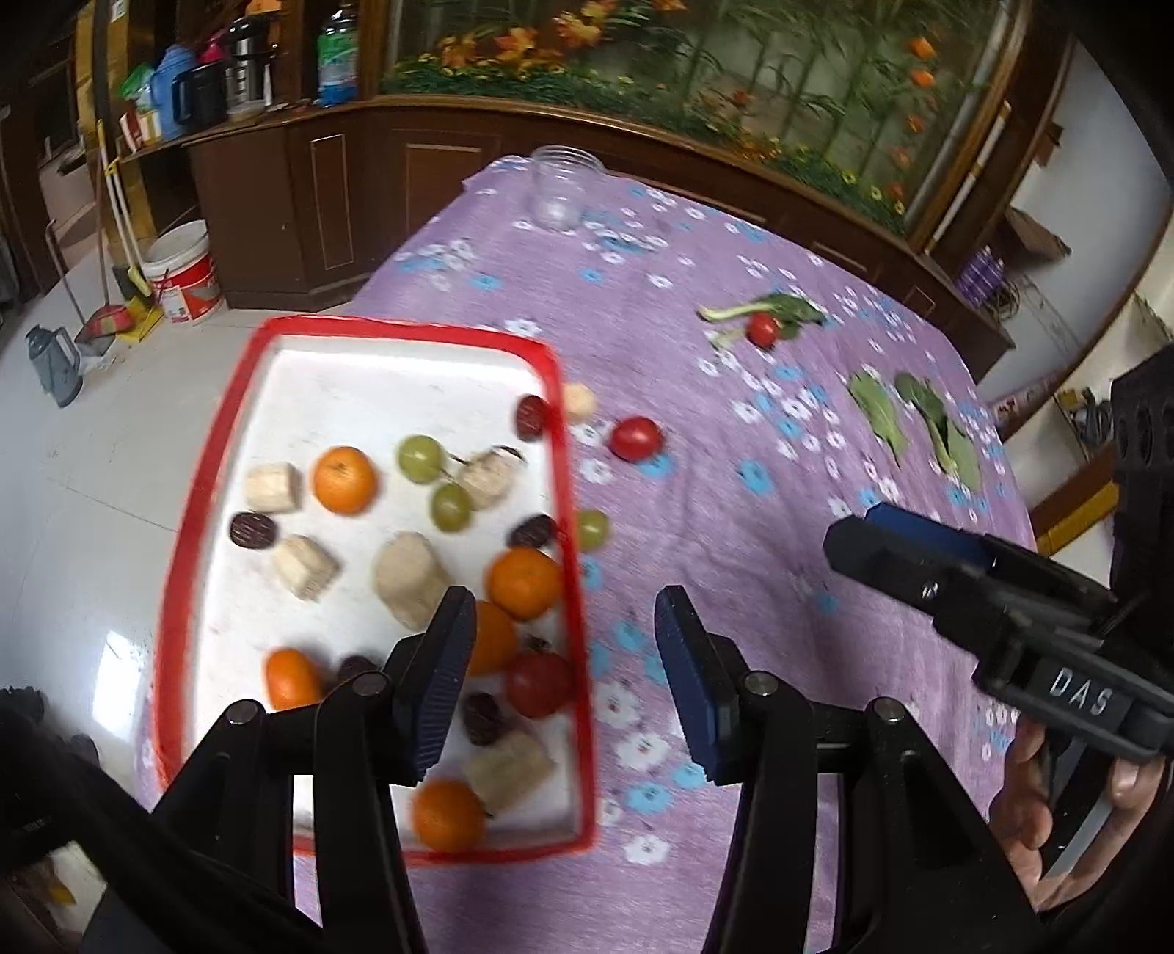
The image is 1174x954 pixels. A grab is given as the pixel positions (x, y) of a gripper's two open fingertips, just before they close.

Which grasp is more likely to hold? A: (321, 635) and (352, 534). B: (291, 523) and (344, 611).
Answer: B

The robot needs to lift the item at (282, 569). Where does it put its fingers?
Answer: [[273, 600], [343, 542]]

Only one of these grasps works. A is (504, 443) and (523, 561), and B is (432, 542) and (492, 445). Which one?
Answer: B

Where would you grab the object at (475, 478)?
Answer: [[393, 494], [521, 496]]

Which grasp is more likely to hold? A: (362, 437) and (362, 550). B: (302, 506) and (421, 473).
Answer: A

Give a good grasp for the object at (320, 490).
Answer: [[332, 538], [362, 448]]

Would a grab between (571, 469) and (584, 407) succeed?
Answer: No

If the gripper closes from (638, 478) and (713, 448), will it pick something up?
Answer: No

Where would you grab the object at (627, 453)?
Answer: [[589, 464], [671, 433]]

